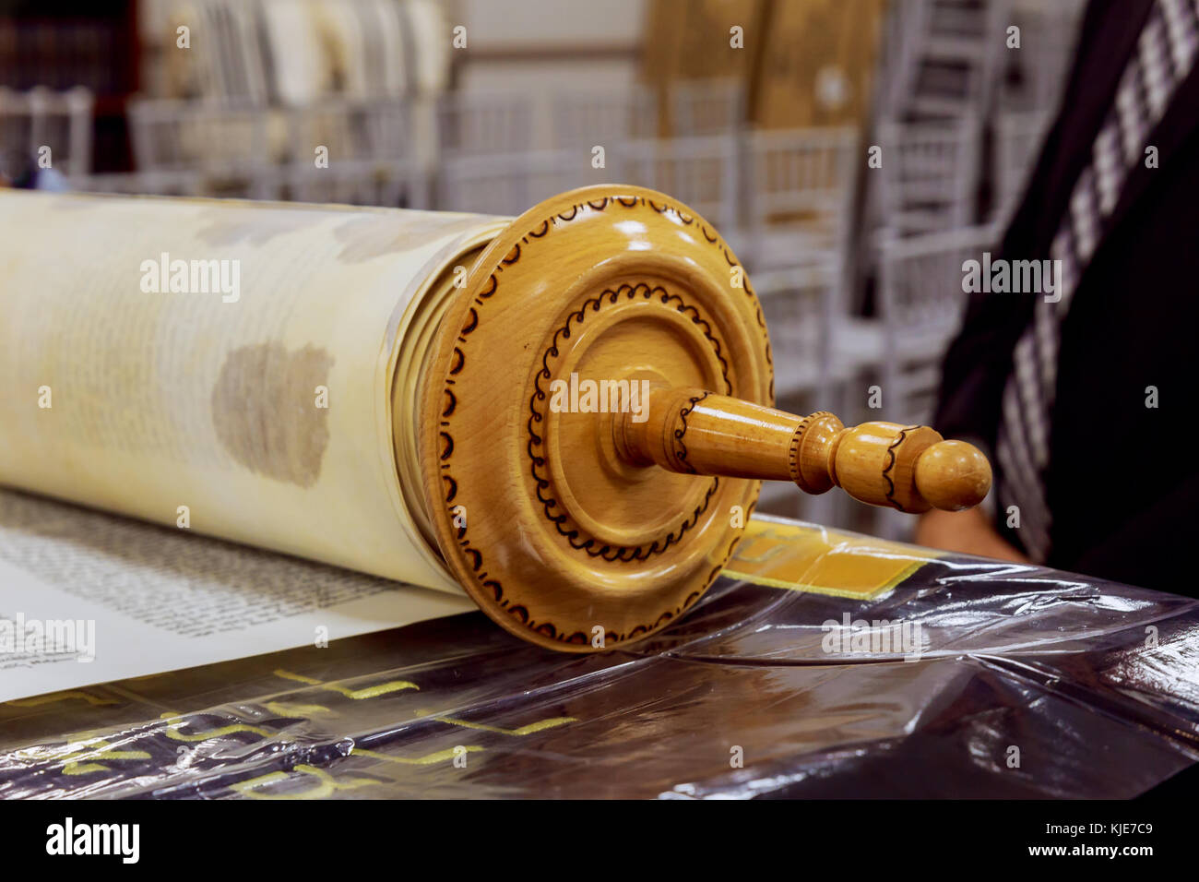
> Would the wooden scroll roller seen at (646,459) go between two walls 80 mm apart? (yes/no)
No.
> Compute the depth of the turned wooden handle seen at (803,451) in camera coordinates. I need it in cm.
75.7 cm.
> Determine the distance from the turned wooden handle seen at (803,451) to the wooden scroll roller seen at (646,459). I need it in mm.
71 mm.
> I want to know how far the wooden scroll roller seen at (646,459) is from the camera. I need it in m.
0.798 m.
